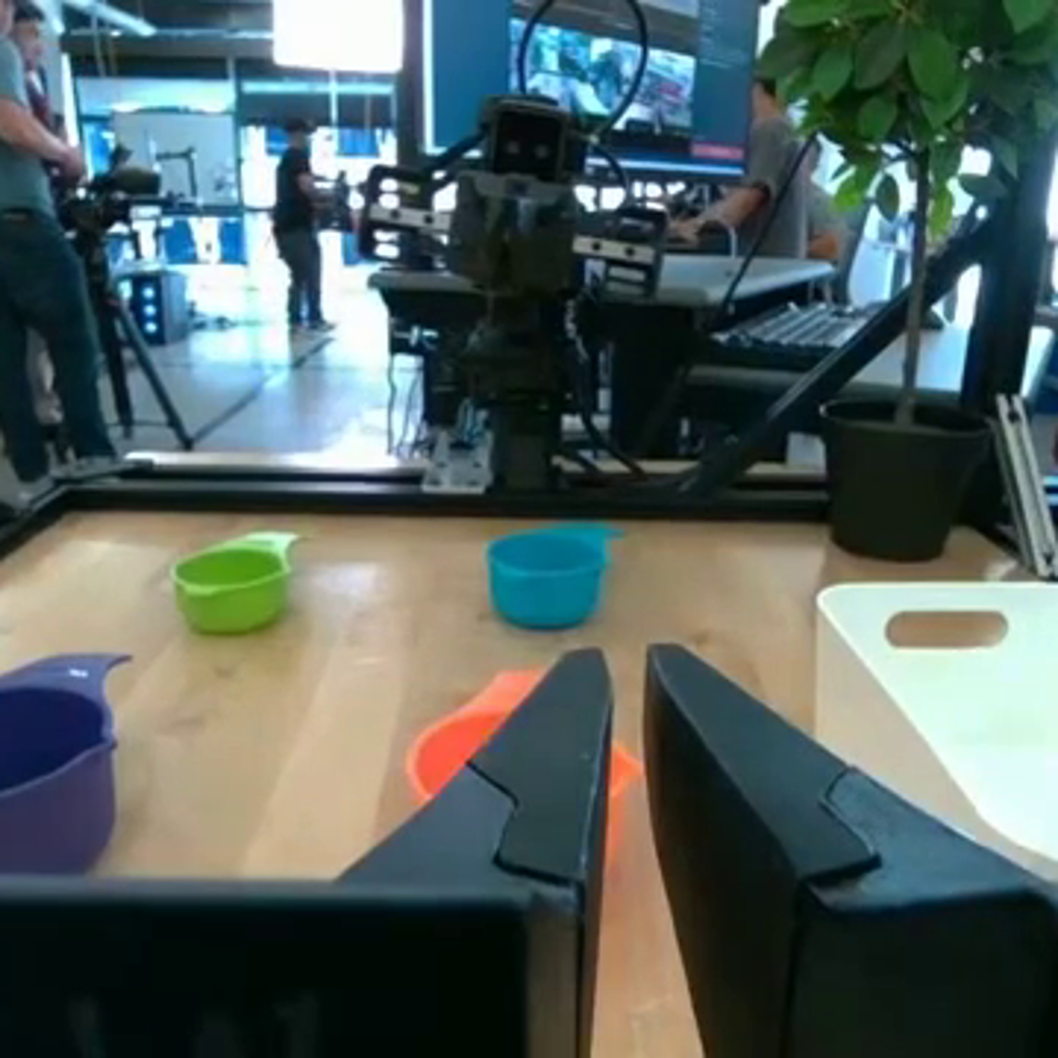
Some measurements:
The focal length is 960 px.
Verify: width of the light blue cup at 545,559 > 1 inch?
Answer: yep
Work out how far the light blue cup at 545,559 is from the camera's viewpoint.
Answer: About 59.8 centimetres.
